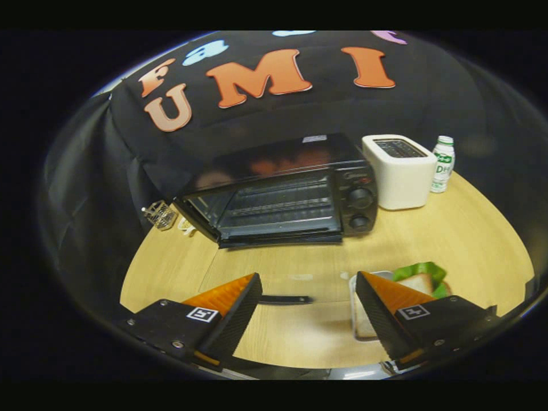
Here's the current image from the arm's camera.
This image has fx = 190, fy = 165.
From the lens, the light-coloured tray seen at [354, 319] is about 22 cm away.
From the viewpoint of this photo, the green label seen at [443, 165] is 30 cm away.
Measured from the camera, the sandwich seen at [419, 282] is 15 cm away.
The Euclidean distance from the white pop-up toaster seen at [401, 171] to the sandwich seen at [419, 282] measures 25 cm.
